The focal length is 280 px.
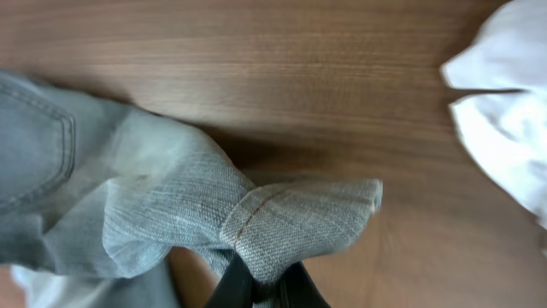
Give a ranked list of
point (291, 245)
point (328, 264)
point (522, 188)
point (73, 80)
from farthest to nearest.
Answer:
1. point (73, 80)
2. point (328, 264)
3. point (522, 188)
4. point (291, 245)

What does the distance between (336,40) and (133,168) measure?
0.738ft

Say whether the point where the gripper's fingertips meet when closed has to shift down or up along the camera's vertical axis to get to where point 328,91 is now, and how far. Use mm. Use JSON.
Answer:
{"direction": "up", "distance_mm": 86}

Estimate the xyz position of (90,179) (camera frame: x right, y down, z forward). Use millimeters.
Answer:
(-186, 27, 283)

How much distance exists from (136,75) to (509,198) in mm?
354

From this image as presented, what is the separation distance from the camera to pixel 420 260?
8.65 inches

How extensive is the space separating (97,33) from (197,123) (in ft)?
0.550

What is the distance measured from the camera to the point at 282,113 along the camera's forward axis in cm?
24.9

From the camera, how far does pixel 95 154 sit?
291 mm

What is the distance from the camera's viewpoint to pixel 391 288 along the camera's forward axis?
228 millimetres

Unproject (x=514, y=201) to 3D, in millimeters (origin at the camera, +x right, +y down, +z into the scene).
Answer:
(175, 35, 198)

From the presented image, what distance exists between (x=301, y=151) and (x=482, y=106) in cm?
13.5

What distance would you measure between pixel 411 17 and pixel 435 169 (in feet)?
0.390

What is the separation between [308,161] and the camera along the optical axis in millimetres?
244

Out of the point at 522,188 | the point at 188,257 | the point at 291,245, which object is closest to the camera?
the point at 291,245

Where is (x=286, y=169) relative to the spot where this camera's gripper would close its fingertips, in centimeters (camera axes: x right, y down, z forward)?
(1.4, -2.0, 15.6)

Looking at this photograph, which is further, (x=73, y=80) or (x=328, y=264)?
(x=73, y=80)

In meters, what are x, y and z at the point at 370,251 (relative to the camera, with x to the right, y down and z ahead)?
(0.083, 0.082, 0.232)

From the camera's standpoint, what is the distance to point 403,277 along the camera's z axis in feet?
0.736

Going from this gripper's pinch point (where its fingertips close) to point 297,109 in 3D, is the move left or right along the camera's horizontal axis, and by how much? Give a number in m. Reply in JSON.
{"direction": "right", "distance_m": 0.023}

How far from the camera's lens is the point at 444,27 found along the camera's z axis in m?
0.205

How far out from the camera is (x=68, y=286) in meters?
0.285

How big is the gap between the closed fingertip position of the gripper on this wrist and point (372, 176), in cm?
15.8

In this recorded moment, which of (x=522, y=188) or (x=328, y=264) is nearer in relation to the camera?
(x=522, y=188)

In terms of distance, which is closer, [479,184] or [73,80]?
[479,184]

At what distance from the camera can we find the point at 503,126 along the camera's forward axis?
186 millimetres

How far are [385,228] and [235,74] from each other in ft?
0.623
